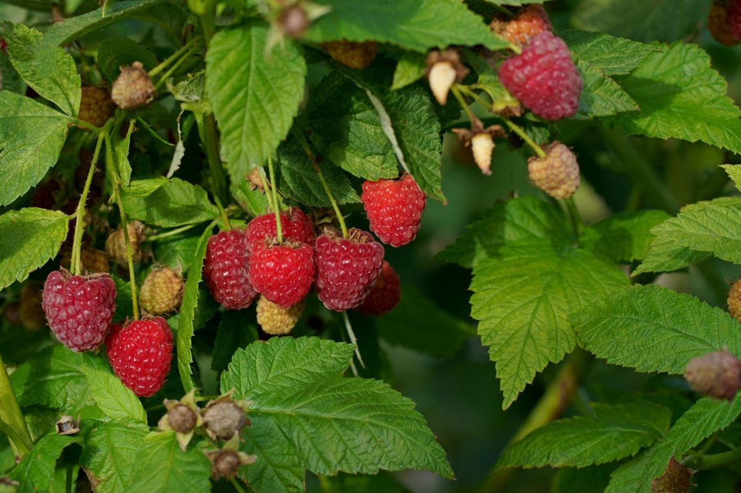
distance the unripe green raspberry located at x=555, y=171 and the spot at pixel x=354, y=85
Reply in plain English. ~60 mm
How far do you reckon the green stem located at x=82, y=206 is from the ripe red raspberry located at x=543, y=77? Reply in plain English. approx 130 mm
please estimate depth for the unripe green raspberry located at x=555, y=171
Reply in plain English. The camera is 330 mm from the unripe green raspberry located at x=555, y=171.
depth from camera for the green stem located at x=82, y=206
Reply in plain English. 351 mm.
what is distance of the ripe red raspberry located at x=543, y=77 to the camera
Reply in plain English. Somewhere near 314 mm.
